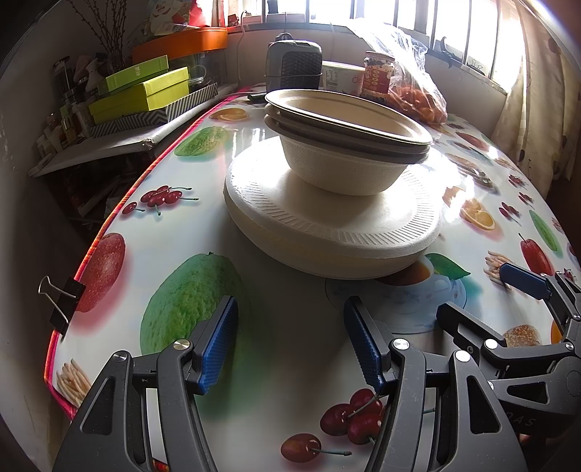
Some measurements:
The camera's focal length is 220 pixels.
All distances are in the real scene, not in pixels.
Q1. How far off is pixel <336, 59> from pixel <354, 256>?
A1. ~725 mm.

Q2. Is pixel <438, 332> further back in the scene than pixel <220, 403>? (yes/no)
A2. Yes.

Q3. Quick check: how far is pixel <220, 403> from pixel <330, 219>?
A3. ~128 mm.

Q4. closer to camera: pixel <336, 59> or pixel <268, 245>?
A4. Pixel <268, 245>.

